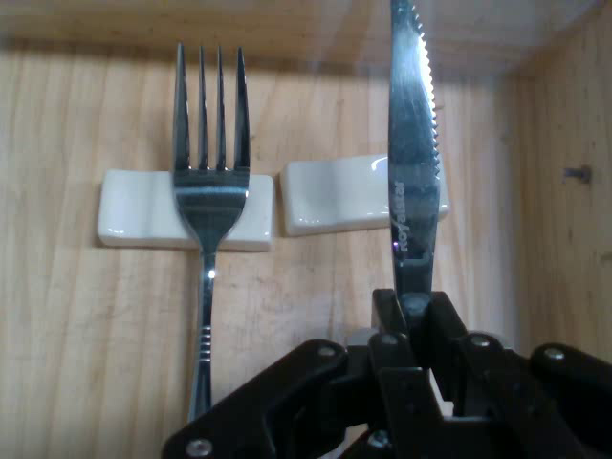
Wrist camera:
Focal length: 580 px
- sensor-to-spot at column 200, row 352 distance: 23.4cm.
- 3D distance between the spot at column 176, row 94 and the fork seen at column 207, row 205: 4.9cm.
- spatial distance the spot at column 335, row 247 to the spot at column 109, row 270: 10.1cm.
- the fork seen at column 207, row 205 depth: 24.5cm.
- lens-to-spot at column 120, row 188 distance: 24.8cm.
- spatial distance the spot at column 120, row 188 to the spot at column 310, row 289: 9.3cm.
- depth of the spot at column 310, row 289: 26.1cm.
